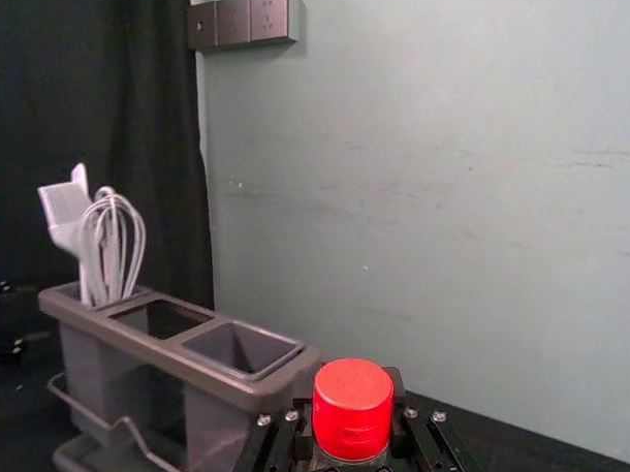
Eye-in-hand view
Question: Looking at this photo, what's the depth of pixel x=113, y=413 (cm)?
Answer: 31.9 cm

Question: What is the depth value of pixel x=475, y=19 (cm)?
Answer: 62.3 cm

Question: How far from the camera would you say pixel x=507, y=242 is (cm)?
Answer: 66.3 cm

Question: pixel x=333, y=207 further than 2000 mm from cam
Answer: No

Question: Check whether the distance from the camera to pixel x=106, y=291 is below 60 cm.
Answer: Yes

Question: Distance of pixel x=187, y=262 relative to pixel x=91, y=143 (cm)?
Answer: 32.6 cm

